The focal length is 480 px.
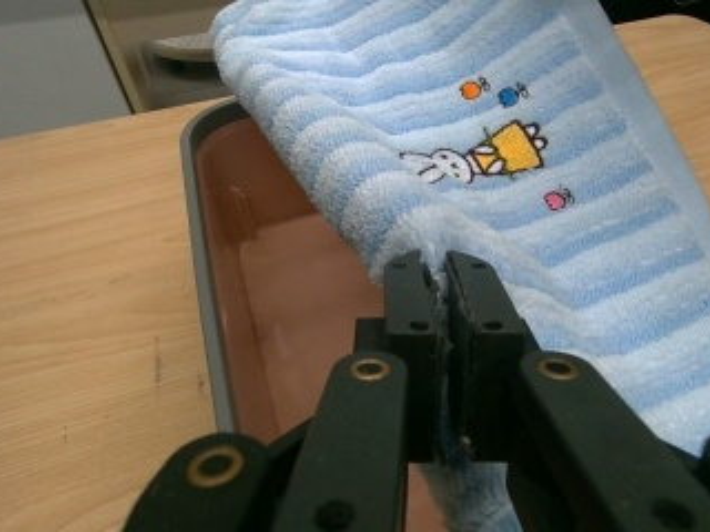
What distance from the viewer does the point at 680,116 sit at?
1.337 feet

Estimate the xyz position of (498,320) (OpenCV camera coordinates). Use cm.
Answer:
(2.4, 0.9, 8.0)

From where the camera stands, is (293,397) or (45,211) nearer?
(293,397)

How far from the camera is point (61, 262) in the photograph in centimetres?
31.8

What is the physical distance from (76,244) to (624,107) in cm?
32.7

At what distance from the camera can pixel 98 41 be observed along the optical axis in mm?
1186

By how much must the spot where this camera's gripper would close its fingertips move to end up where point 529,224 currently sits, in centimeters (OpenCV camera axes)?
(4.6, -2.2, 5.8)

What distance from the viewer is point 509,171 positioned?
17.9 centimetres

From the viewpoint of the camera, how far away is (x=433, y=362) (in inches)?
3.10

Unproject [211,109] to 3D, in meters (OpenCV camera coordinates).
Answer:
(-0.077, -0.085, 0.266)

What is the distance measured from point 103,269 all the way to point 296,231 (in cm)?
12.3

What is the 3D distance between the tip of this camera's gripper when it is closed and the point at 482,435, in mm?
39

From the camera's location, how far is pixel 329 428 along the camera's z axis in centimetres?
5.8

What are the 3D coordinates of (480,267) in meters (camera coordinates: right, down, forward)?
(0.027, 0.000, 0.103)

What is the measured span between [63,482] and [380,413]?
22.2 centimetres

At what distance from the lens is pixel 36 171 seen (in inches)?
15.34

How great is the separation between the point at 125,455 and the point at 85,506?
0.024m

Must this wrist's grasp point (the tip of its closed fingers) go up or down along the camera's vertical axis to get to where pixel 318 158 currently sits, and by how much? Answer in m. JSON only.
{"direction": "up", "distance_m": 0.041}

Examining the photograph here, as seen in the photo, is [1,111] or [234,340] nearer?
[234,340]

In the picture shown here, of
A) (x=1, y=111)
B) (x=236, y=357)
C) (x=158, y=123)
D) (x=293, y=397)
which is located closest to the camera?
(x=236, y=357)

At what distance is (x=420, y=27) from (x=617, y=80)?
0.087 metres

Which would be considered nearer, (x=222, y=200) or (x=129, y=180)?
(x=222, y=200)

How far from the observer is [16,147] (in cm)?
41.6

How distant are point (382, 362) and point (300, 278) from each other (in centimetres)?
22.4

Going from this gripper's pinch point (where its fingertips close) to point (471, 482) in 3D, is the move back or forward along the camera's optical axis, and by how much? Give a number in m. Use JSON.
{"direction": "back", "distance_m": 0.023}

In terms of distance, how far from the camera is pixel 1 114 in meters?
1.208

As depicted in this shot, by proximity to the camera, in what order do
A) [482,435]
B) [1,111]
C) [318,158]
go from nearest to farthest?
[482,435] < [318,158] < [1,111]
